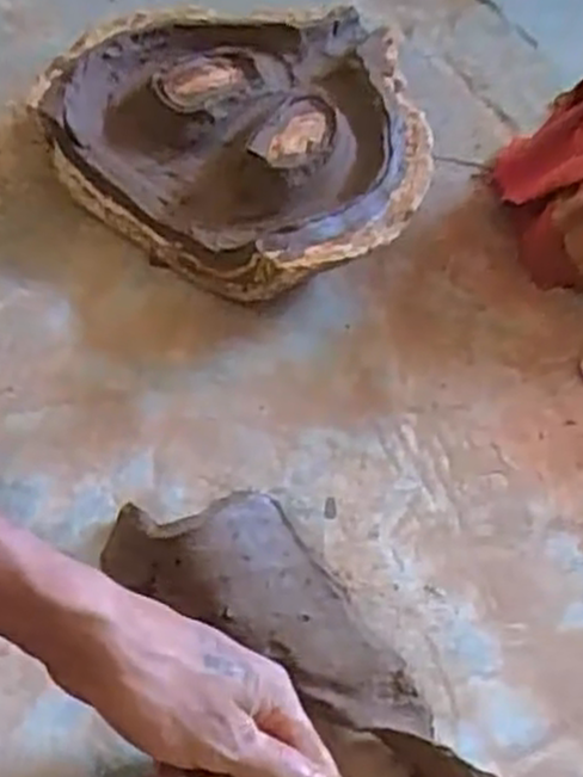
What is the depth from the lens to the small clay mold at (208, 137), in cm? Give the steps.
Edge pixels: (50, 155), (432, 155)
True size across the view: about 27.8 cm
Apparent size = 432 - 50 = 382 px
Focal length: about 930 px
Depth = focal length * true size / apparent size = 930 * 27.8 / 382 = 67.7 cm
